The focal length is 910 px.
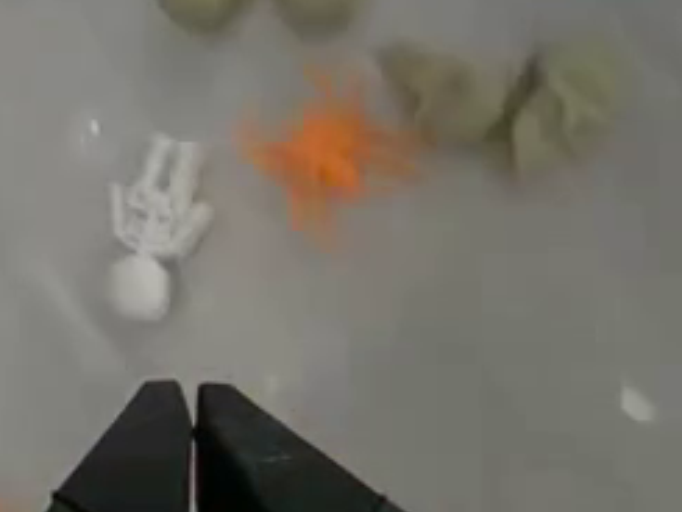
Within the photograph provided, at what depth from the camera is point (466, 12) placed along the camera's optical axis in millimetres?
176

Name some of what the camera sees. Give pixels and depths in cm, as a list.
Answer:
- orange spider (329,148): 17.4 cm
- white skeleton (154,229): 17.4 cm

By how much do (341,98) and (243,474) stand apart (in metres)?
0.11

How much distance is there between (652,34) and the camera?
0.17 metres

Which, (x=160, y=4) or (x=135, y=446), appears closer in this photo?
(x=135, y=446)

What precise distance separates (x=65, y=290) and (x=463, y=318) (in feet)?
0.25

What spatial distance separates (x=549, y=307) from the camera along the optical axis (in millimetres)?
169

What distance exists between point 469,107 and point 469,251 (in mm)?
26

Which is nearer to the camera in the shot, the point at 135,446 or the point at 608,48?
the point at 135,446

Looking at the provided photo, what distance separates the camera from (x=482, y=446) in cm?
16.6

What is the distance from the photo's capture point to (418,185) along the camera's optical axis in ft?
0.57

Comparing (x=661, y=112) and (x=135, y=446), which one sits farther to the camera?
(x=661, y=112)

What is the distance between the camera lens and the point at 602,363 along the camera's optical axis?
167 mm

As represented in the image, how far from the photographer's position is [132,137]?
0.18 meters

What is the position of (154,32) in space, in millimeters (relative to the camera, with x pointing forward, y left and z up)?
(180, 37, 45)

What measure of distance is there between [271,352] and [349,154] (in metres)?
0.04

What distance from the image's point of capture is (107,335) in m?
0.17

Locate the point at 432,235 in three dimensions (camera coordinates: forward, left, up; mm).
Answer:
(171, -15, 4)
